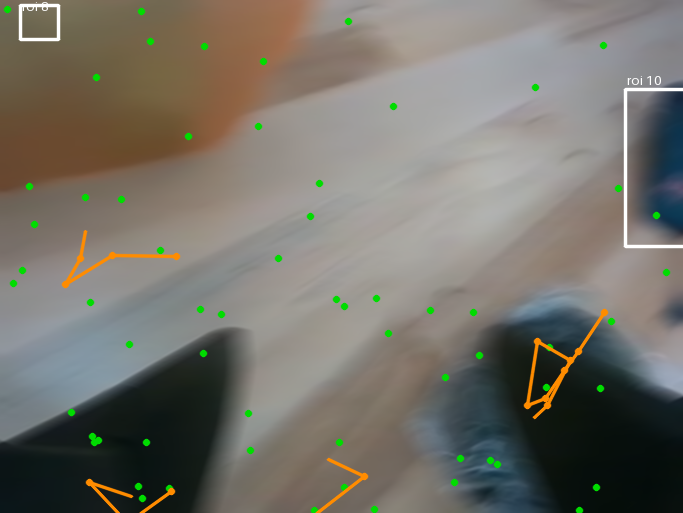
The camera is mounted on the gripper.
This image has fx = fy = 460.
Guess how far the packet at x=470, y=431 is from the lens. 151 mm
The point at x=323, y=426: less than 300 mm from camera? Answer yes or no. yes
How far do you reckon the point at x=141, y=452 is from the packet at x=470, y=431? 118 mm
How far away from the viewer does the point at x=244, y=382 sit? 131 mm
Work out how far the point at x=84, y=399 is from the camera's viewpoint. 113 mm
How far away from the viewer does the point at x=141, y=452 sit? 60 mm
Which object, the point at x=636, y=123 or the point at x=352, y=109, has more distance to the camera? the point at x=636, y=123
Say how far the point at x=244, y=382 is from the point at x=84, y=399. 41 mm
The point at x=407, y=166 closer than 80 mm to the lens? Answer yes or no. no
